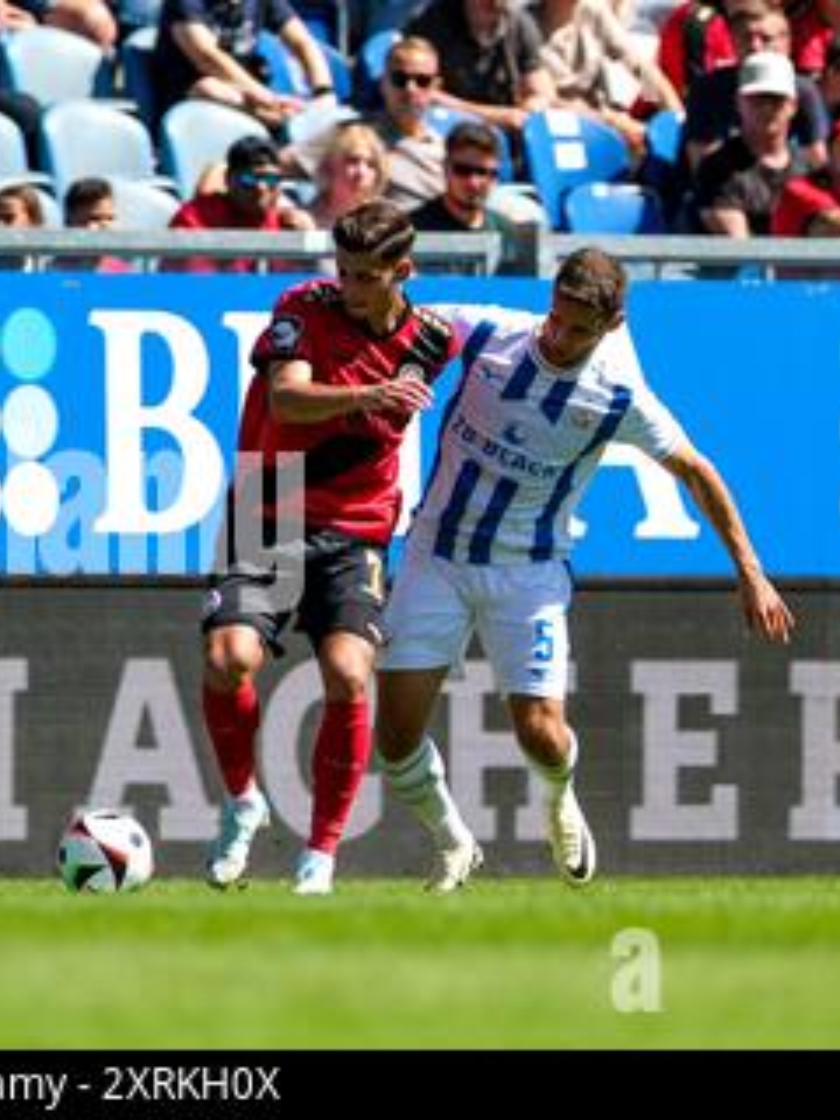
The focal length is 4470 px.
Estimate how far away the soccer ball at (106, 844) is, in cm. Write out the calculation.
Opposite edges: (57, 850), (155, 850)
True size ~ 33.6 cm
Size in the image = 155 - 57 = 98 px
Distance from the camera = focal length * true size / size in the image = 4470 * 33.6 / 98 = 1532.6 cm
